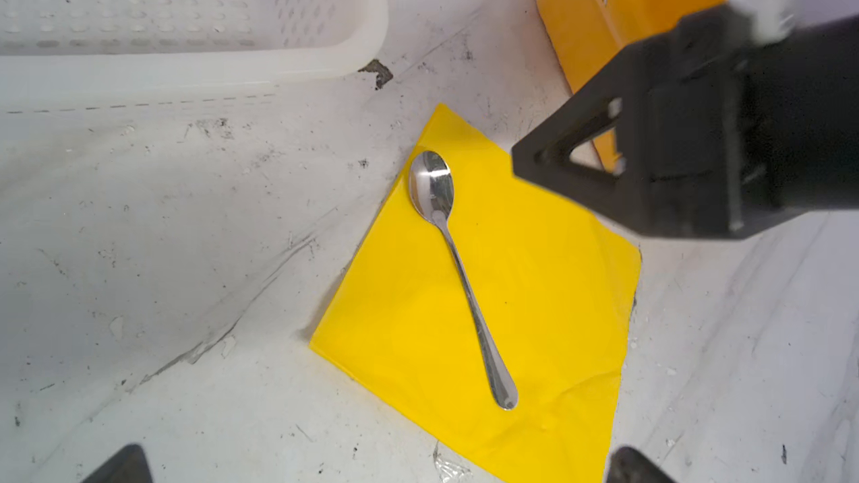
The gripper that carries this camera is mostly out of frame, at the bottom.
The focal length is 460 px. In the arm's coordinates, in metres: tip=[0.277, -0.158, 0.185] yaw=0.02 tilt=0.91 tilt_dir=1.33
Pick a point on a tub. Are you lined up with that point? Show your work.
Tub: pixel (575, 26)
Where the gripper would land if lowered vertically: (281, 444)
Error right in the image ≈ 0.209 m
Error up in the image ≈ 0.285 m
Image right, in the arm's axes = (cos(yaw), sin(yaw)) = (cos(0.02), sin(0.02)) = (1.000, 0.020)
Image up, in the arm's axes = (-sin(yaw), cos(yaw)) = (-0.020, 1.000)
Move = error right × image right + error up × image up = 0.209 × (1.000, 0.020) + 0.285 × (-0.020, 1.000) = (0.203, 0.289) m
New position = tip + move = (0.277, -0.158) + (0.203, 0.289) = (0.480, 0.131) m
Distance to move = √(0.203² + 0.289²) = 0.353 m
Lined up (within 0.02 m)? 0.353 ≥ 0.02, so no
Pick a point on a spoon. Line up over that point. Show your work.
Spoon: pixel (464, 279)
Where the gripper would land if lowered vertically: (281, 444)
Error right in the image ≈ 0.112 m
Error up in the image ≈ 0.091 m
Image right, in the arm's axes = (cos(yaw), sin(yaw)) = (cos(0.02), sin(0.02)) = (1.000, 0.020)
Image up, in the arm's axes = (-sin(yaw), cos(yaw)) = (-0.020, 1.000)
Move = error right × image right + error up × image up = 0.112 × (1.000, 0.020) + 0.091 × (-0.020, 1.000) = (0.110, 0.093) m
New position = tip + move = (0.277, -0.158) + (0.110, 0.093) = (0.387, -0.065) m
Distance to move = √(0.110² + 0.093²) = 0.144 m
Lined up before moving (within 0.02 m)? 0.144 ≥ 0.02, so no
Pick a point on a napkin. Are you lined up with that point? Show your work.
Napkin: pixel (539, 307)
Where the gripper would land if lowered vertically: (281, 444)
Error right in the image ≈ 0.171 m
Error up in the image ≈ 0.077 m
Image right, in the arm's axes = (cos(yaw), sin(yaw)) = (cos(0.02), sin(0.02)) = (1.000, 0.020)
Image up, in the arm's axes = (-sin(yaw), cos(yaw)) = (-0.020, 1.000)
Move = error right × image right + error up × image up = 0.171 × (1.000, 0.020) + 0.077 × (-0.020, 1.000) = (0.169, 0.080) m
New position = tip + move = (0.277, -0.158) + (0.169, 0.080) = (0.446, -0.078) m
Distance to move = √(0.169² + 0.080²) = 0.187 m
Lined up (within 0.02 m)? 0.187 ≥ 0.02, so no
